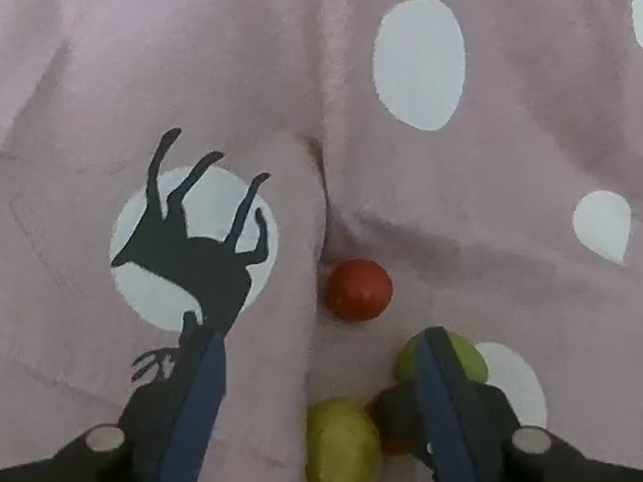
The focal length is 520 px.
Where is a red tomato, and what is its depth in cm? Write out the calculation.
Pixel: (357, 292)
Opposite edges: (348, 321), (369, 260)
Size in the image = √((369 - 348)² + (321 - 260)²) = 65 px
Real size ≈ 2.8 cm
Distance = focal length · real size / size in the image = 520 · 2.8 / 65 = 22.4 cm
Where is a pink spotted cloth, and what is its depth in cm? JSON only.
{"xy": [540, 24], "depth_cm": 26.1}
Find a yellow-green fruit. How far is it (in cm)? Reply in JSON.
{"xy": [343, 438], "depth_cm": 17.0}
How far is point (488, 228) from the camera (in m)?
0.264
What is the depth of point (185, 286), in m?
0.201
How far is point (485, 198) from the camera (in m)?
0.271
